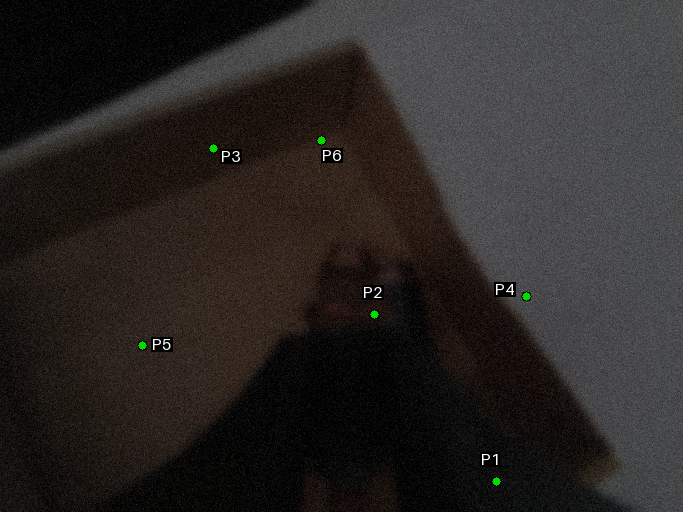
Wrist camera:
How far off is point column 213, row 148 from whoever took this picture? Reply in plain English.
Close to 18.5 cm.
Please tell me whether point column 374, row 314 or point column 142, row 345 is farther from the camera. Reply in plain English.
point column 142, row 345
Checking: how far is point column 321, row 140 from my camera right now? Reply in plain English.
Maybe 21.6 cm.
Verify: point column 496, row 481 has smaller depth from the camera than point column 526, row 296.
yep
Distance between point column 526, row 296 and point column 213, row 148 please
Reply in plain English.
That's roughly 13.2 cm.
